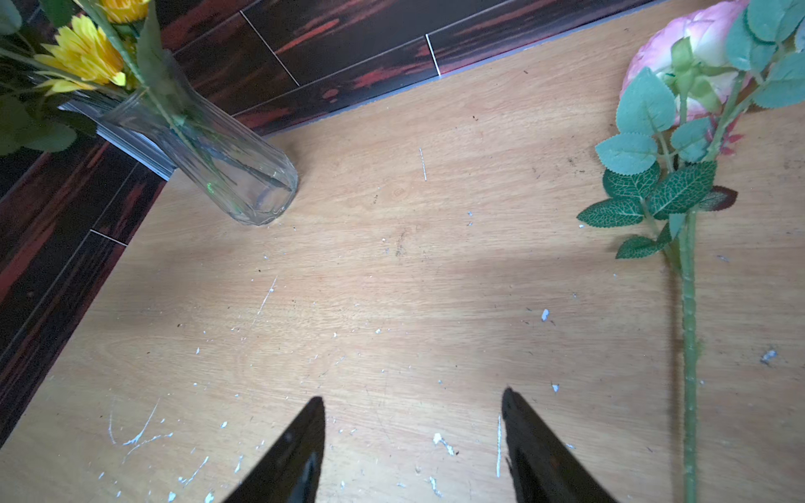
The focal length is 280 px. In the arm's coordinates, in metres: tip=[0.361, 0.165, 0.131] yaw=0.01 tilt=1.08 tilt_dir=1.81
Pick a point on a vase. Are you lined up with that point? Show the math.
Vase: at (241, 172)
Going straight down, the gripper lands at: (479, 426)
Gap right in the picture: about -0.244 m
Gap up in the picture: about 0.251 m
Picture right, in the arm's axes = (cos(yaw), sin(yaw)) = (cos(0.01), sin(0.01)) = (1.000, 0.010)
Picture up, in the arm's axes = (-sin(yaw), cos(yaw)) = (-0.010, 1.000)
Move = gap right * picture right + gap up * picture up = -0.244 * (1.000, 0.010) + 0.251 * (-0.010, 1.000) = (-0.247, 0.249) m
Goal = tip + move = (0.361, 0.165) + (-0.247, 0.249) = (0.114, 0.414) m
Distance to move = sqrt((-0.247)^2 + 0.249^2) = 0.351 m
Lined up (within 0.02 m)? 0.351 >= 0.02, so no
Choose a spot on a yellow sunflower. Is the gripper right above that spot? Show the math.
Yellow sunflower: at (85, 55)
Going straight down, the gripper lands at: (479, 426)
Gap right in the picture: about -0.256 m
Gap up in the picture: about 0.245 m
Picture right, in the arm's axes = (cos(yaw), sin(yaw)) = (cos(0.01), sin(0.01)) = (1.000, 0.010)
Picture up, in the arm's axes = (-sin(yaw), cos(yaw)) = (-0.010, 1.000)
Move = gap right * picture right + gap up * picture up = -0.256 * (1.000, 0.010) + 0.245 * (-0.010, 1.000) = (-0.258, 0.242) m
Goal = tip + move = (0.361, 0.165) + (-0.258, 0.242) = (0.103, 0.407) m
Distance to move = sqrt((-0.258)^2 + 0.242^2) = 0.354 m
Lined up (within 0.02 m)? 0.354 >= 0.02, so no
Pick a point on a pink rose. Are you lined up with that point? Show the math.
Pink rose: at (705, 25)
Going straight down, the gripper lands at: (479, 426)
Gap right in the picture: about 0.200 m
Gap up in the picture: about 0.225 m
Picture right, in the arm's axes = (cos(yaw), sin(yaw)) = (cos(0.01), sin(0.01)) = (1.000, 0.010)
Picture up, in the arm's axes = (-sin(yaw), cos(yaw)) = (-0.010, 1.000)
Move = gap right * picture right + gap up * picture up = 0.200 * (1.000, 0.010) + 0.225 * (-0.010, 1.000) = (0.198, 0.227) m
Goal = tip + move = (0.361, 0.165) + (0.198, 0.227) = (0.559, 0.392) m
Distance to move = sqrt(0.198^2 + 0.227^2) = 0.301 m
Lined up (within 0.02 m)? 0.301 >= 0.02, so no
